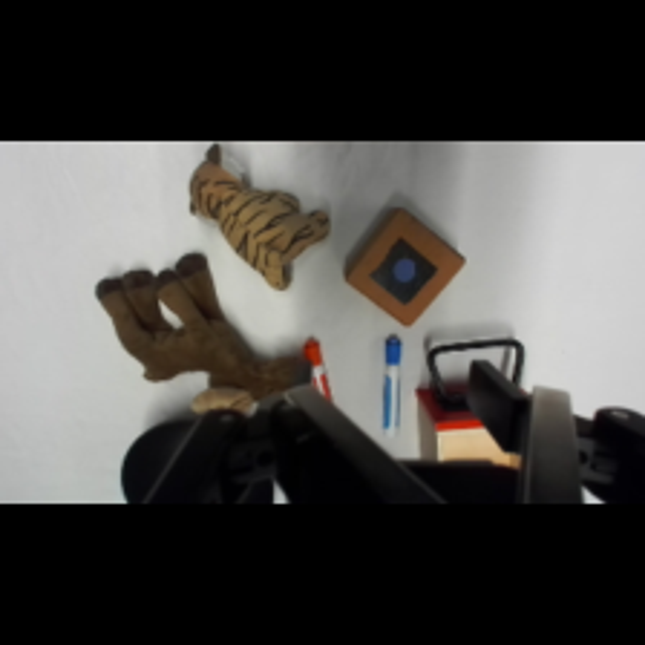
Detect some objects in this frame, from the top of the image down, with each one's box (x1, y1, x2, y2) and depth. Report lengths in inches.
brown plush toy: [190, 147, 331, 291]; 12.1 in
brown wooden box: [346, 210, 466, 325]; 13.3 in
brown plush toy: [98, 253, 302, 412]; 14.3 in
blue marker: [383, 337, 403, 438]; 15.7 in
red marker: [302, 340, 331, 400]; 15.8 in
black wire handle: [426, 340, 524, 409]; 15.1 in

